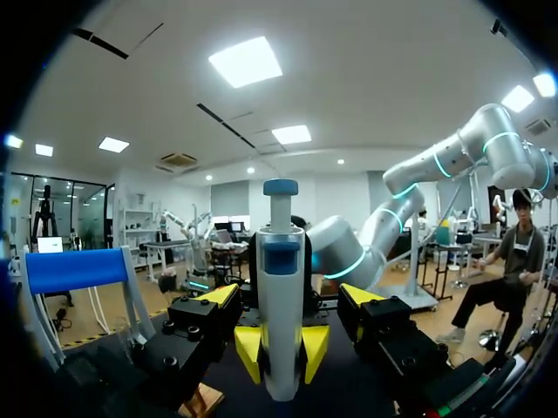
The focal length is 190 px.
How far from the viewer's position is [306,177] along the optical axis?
17.636 ft

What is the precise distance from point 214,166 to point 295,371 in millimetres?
4717

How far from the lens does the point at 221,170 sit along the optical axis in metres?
4.568

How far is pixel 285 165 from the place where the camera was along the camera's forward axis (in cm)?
462.8

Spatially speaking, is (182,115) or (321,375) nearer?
(321,375)

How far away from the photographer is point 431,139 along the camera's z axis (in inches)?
103.22

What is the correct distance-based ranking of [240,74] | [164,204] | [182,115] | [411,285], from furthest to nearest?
[164,204] > [182,115] > [411,285] > [240,74]

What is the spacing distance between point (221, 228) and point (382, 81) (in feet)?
19.004

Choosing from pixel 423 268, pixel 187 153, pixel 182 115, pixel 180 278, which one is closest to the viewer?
pixel 182 115

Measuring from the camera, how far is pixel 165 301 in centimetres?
200.2

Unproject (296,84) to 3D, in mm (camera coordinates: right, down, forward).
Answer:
(92, -1539, 1713)

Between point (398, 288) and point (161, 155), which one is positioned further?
point (161, 155)

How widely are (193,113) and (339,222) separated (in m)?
2.659

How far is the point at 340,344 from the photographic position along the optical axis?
380 millimetres

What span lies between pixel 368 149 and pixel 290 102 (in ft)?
6.860

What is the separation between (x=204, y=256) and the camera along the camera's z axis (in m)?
2.789

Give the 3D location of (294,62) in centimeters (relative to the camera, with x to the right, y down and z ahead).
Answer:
(6.2, -155.6, 135.5)

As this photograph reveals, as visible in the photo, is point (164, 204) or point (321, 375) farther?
point (164, 204)

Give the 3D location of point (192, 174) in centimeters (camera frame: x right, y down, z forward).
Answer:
(-261.0, -119.3, 447.8)

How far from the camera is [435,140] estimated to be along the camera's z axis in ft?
8.551

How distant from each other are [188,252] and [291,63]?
14.238 feet

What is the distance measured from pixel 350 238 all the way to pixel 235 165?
441.8 cm

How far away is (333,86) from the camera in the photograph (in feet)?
5.703
